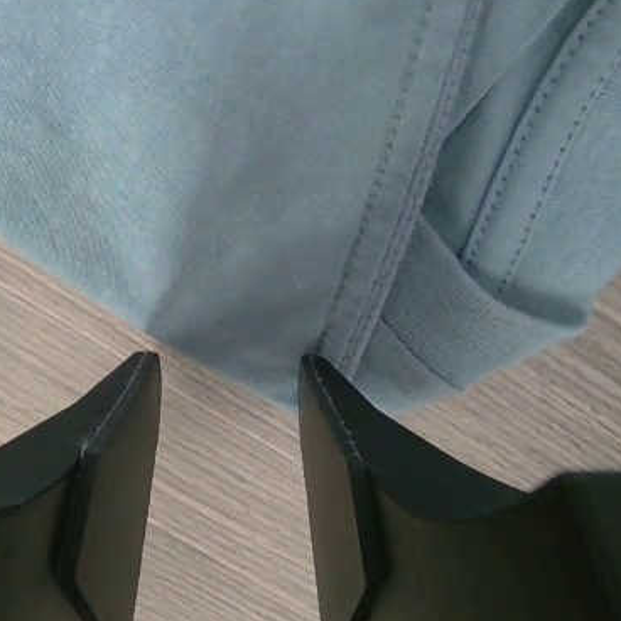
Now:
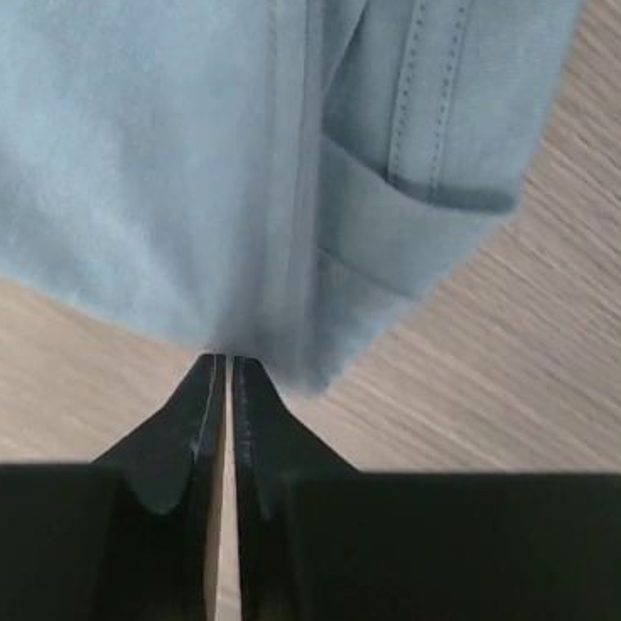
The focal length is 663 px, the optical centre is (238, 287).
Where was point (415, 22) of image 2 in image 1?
moved
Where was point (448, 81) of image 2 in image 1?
moved
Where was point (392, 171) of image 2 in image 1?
moved
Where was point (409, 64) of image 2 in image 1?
moved
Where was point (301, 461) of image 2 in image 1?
on the gripper
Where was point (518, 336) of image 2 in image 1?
hidden
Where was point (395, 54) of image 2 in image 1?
moved
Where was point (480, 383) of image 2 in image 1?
out of view
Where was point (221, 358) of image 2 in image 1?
on the gripper
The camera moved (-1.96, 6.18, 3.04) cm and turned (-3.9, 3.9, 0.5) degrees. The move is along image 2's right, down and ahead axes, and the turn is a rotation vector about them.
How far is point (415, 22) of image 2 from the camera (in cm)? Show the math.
Match in image 1: it moved, so can't triangulate
Depth: about 12.5 cm
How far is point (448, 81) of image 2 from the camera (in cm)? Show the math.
Match in image 1: it moved, so can't triangulate
Depth: about 12.8 cm
